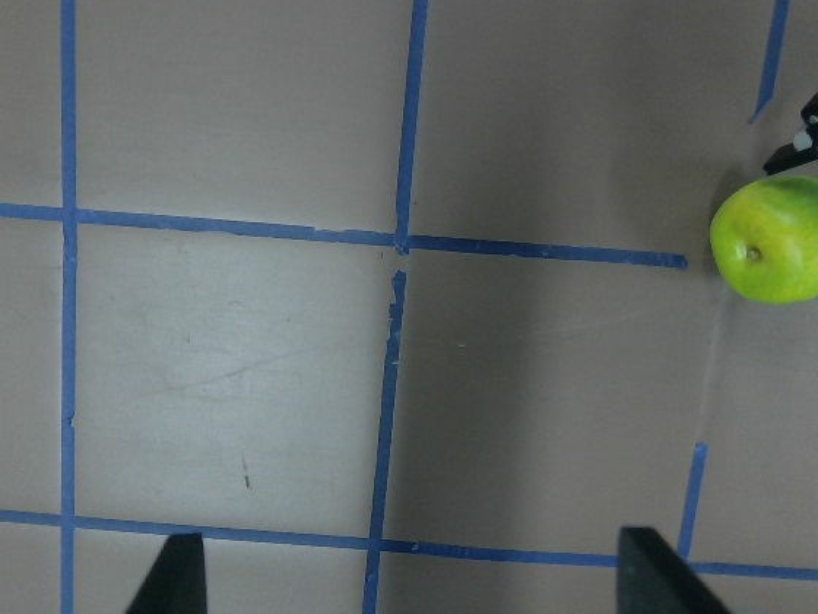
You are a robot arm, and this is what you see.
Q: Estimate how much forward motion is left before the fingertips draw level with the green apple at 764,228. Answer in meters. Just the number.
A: 0.272
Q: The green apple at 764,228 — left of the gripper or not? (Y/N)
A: N
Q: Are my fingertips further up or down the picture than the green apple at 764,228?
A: down
